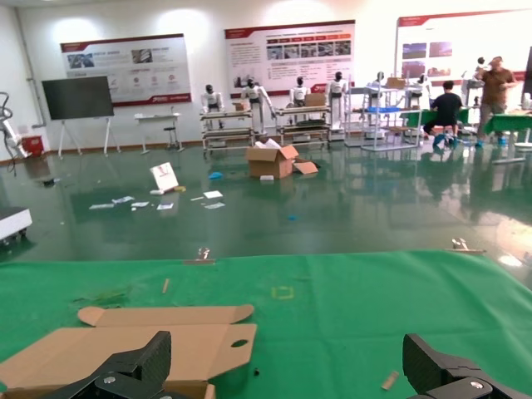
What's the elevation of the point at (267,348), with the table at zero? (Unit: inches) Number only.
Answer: 0.0
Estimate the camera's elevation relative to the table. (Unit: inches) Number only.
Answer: 13.6
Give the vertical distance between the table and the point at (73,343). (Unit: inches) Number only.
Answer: 0.8
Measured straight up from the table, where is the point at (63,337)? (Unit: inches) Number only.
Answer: 0.7
